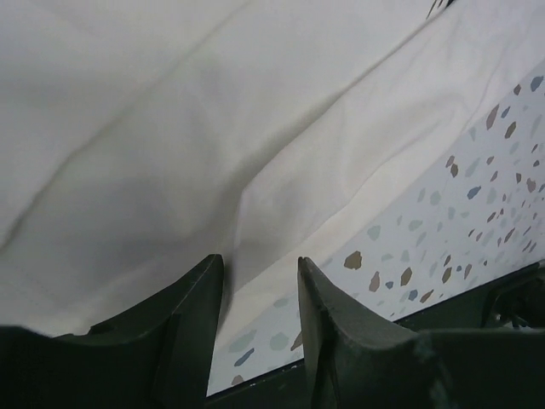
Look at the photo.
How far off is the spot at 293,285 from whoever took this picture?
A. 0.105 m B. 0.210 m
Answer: B.
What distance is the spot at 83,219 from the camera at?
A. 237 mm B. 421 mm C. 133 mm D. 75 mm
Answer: C.
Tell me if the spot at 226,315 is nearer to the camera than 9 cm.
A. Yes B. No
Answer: B.
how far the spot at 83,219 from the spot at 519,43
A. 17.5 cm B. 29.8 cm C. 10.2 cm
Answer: B.
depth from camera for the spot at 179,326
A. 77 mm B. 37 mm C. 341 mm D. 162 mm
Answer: A.
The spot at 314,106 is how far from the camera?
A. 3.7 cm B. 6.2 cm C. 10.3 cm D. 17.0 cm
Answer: D.
